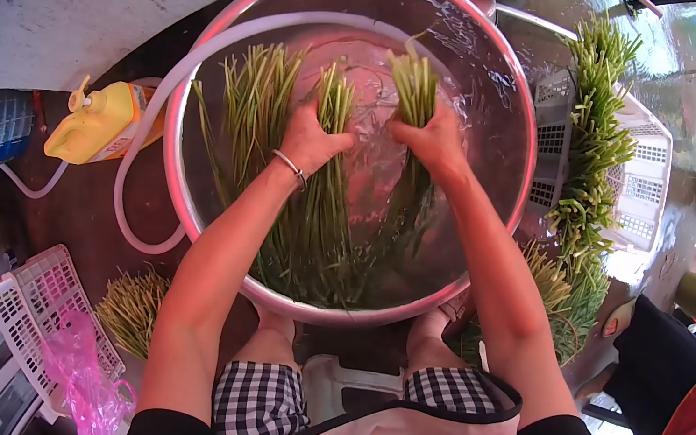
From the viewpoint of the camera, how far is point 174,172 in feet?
1.23

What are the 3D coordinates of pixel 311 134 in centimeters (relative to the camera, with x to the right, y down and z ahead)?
(-4.3, -9.8, 33.2)

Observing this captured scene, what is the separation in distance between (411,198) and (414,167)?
45 millimetres

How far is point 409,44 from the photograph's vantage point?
0.31m

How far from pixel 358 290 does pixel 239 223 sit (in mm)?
227

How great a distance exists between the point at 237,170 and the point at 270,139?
2.52 inches

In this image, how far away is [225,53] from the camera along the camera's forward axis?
0.35 metres

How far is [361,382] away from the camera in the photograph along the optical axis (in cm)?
58.3

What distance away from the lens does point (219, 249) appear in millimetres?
273

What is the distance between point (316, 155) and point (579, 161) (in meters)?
0.40

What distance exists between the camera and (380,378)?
0.60 metres

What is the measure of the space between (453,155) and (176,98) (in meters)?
0.39

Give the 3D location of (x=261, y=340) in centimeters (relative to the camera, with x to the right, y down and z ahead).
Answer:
(-14.0, 19.5, 41.7)

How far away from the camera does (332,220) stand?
1.356 feet

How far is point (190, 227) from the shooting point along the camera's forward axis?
38.6 centimetres

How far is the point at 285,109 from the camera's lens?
0.37 metres

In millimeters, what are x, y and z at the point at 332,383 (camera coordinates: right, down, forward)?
(-38, 372, 573)

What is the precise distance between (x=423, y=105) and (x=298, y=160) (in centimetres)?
16.8
